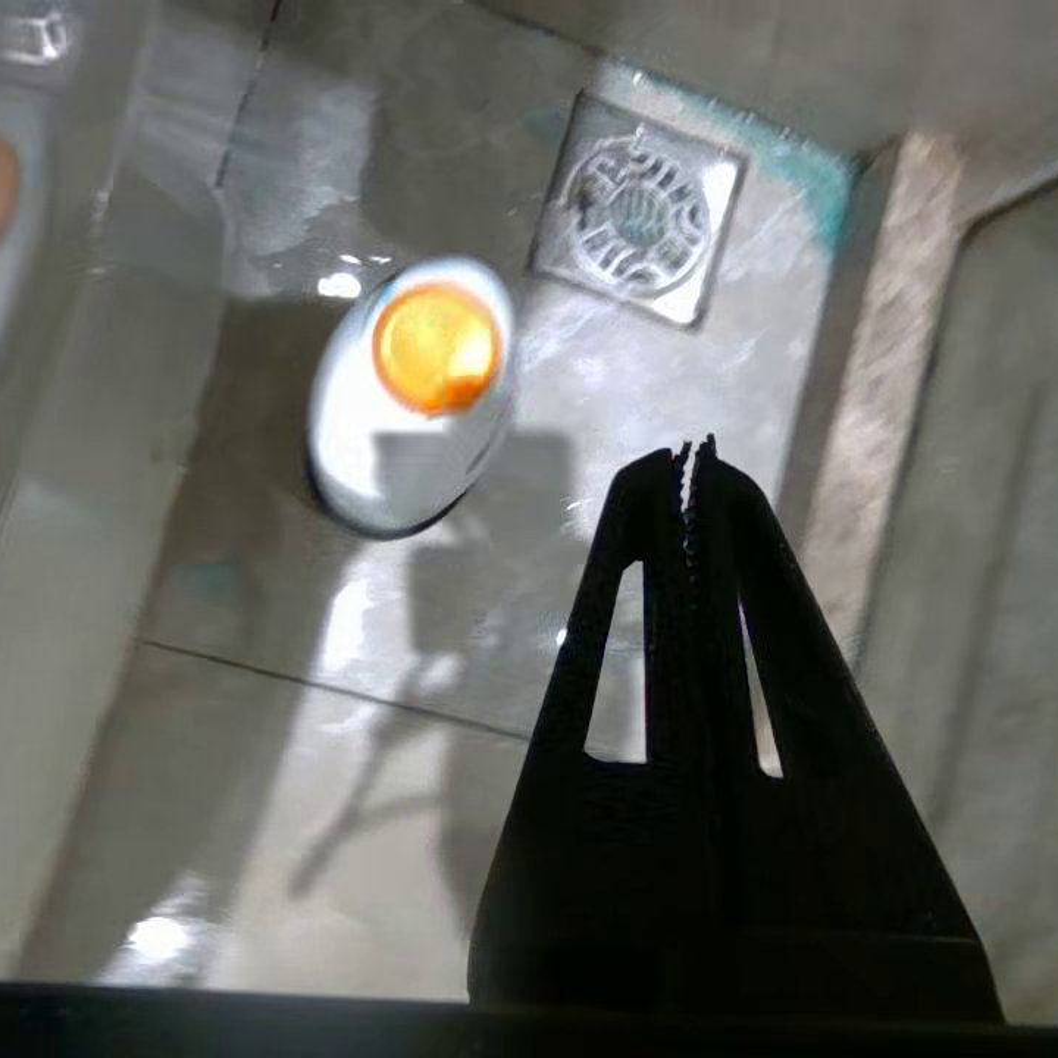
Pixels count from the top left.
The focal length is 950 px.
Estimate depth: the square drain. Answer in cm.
roughly 53.3 cm
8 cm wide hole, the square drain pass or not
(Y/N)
N
